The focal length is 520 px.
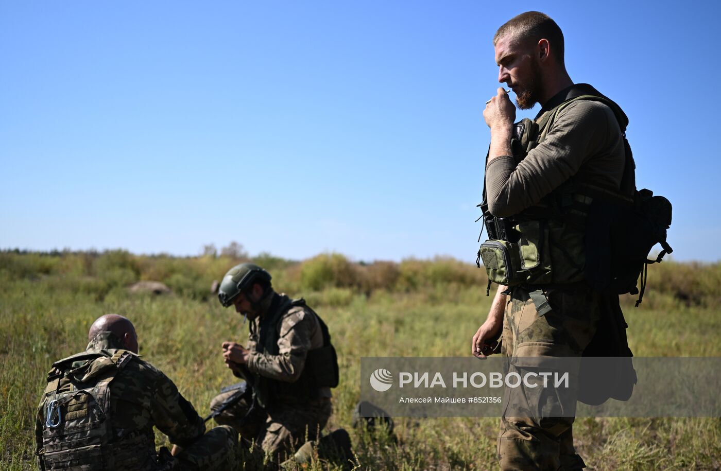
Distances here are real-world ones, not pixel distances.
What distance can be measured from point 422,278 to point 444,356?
1260 cm

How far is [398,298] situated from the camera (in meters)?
16.5

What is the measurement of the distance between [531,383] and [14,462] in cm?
330

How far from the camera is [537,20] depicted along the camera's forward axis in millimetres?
2625

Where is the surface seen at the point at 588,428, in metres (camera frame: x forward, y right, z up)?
(5.09, 2.21, -1.88)

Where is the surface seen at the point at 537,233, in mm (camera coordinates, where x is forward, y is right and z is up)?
(2443, 825, 7)

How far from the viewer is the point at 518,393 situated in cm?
232

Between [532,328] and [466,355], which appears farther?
[466,355]

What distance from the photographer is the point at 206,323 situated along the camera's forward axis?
8.81 meters

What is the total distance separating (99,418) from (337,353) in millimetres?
5575

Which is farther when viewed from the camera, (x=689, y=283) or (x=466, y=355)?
(x=689, y=283)

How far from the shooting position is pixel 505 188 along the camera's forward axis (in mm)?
2346

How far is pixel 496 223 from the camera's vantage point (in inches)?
105

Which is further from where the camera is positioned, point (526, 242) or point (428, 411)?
point (428, 411)

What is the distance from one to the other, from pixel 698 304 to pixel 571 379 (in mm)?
16417

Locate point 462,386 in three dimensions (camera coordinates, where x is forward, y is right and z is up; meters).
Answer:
(6.82, 1.32, -1.97)

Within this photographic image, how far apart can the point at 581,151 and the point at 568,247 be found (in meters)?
0.44

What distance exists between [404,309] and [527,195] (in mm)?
12026

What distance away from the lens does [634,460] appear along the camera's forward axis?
4.03 meters

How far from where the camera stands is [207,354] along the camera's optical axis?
285 inches

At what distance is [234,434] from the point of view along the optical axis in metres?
3.89

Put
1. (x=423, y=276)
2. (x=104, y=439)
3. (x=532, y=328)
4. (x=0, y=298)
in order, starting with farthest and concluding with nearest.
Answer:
(x=423, y=276)
(x=0, y=298)
(x=104, y=439)
(x=532, y=328)

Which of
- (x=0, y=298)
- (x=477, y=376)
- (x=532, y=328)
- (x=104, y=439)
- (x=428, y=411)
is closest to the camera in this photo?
(x=532, y=328)
